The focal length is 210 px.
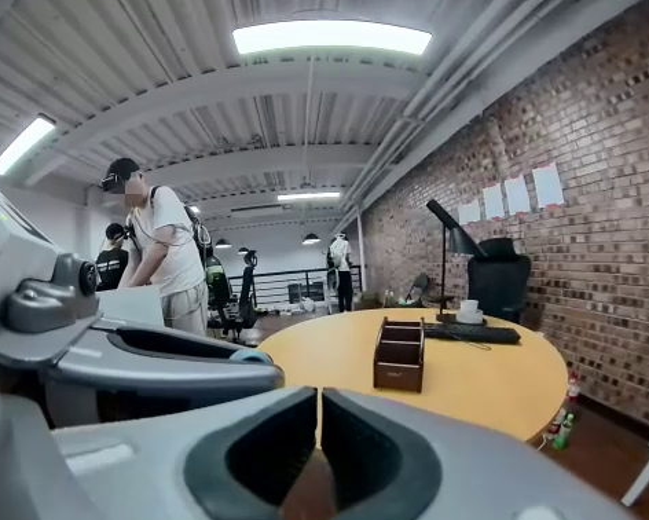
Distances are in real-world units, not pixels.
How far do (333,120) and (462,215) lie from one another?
6.976 ft

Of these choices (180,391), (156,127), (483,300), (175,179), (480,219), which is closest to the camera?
(180,391)

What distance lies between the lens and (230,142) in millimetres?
2906

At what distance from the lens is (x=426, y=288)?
2.822 metres

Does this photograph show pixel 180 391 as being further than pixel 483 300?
No

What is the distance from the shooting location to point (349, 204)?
17.380ft

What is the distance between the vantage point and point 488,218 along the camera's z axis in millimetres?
1733

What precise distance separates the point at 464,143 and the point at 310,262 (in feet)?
13.772

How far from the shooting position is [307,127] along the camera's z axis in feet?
7.537

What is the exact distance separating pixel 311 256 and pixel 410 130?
147.20 inches

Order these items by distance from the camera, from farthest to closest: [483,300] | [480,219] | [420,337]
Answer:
[480,219] → [483,300] → [420,337]

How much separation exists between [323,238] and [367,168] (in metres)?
2.518

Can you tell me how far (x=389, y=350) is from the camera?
43.8 centimetres

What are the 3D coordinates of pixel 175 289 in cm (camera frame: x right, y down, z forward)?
(-90.2, 16.0, 108.2)

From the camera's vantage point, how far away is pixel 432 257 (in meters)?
2.721

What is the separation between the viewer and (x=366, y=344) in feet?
2.192

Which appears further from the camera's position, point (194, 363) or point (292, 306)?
point (292, 306)

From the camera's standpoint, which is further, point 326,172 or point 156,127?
point 326,172

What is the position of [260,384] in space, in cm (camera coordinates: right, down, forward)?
(-3.1, 6.0, 8.7)

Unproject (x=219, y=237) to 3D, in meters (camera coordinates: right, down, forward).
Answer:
(-2.817, -0.655, 5.244)

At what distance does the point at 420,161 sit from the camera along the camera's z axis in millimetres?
2806

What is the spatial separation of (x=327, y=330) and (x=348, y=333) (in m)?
0.105

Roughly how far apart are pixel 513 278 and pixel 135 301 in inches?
92.76
